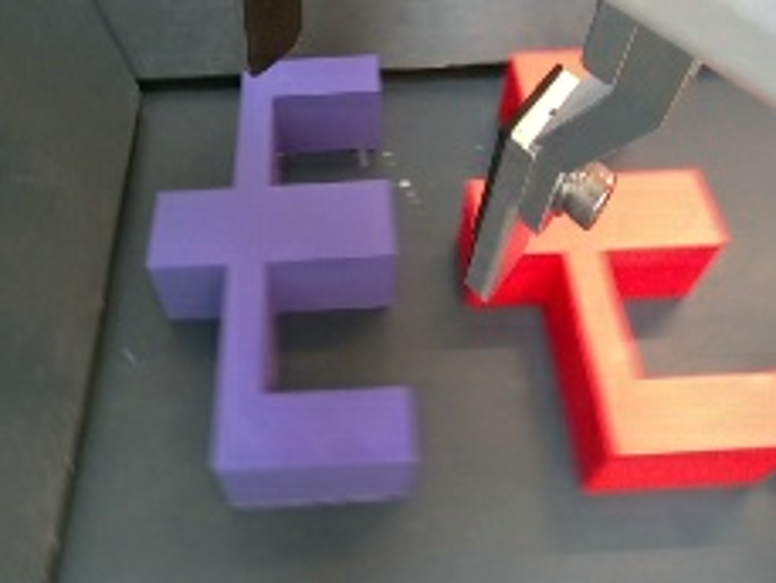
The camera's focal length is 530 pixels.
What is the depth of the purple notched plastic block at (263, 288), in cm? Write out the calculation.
Actual span: about 10.1 cm
Edges: (160, 299), (396, 274)
Apparent span = sqrt((396 - 160)^2 + (299 - 274)^2) = 237 px
Distance = focal length * actual span / apparent span = 530 * 10.1 / 237 = 22.6 cm
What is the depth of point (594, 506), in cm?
19.7
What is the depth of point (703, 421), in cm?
18.0
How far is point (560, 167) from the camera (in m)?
0.107
